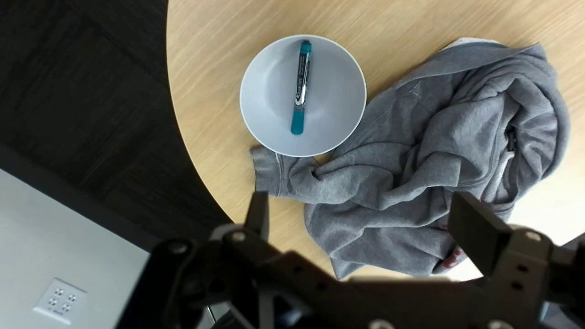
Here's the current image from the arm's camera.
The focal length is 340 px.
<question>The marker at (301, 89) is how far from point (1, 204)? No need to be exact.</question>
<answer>approx. 1.22 metres</answer>
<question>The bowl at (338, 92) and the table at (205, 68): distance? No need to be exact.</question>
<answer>approx. 0.19 metres</answer>
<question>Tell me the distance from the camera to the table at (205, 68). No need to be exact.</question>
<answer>approx. 0.47 metres</answer>
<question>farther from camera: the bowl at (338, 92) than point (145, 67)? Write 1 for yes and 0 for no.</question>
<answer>0</answer>
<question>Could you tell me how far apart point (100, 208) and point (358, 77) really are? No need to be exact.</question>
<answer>approx. 1.37 metres</answer>
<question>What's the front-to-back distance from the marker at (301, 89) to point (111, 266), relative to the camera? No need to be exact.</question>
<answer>approx. 0.83 metres</answer>
